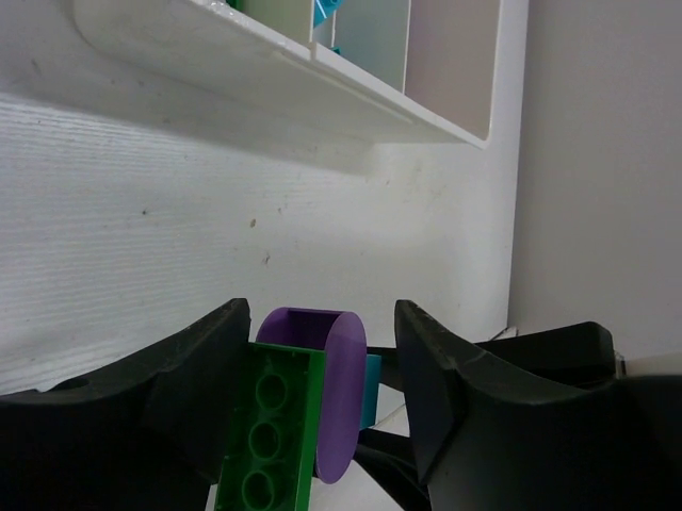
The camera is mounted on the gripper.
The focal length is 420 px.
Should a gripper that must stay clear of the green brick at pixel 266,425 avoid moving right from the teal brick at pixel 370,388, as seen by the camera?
no
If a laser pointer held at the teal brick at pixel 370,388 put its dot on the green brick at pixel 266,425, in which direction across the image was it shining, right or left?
left
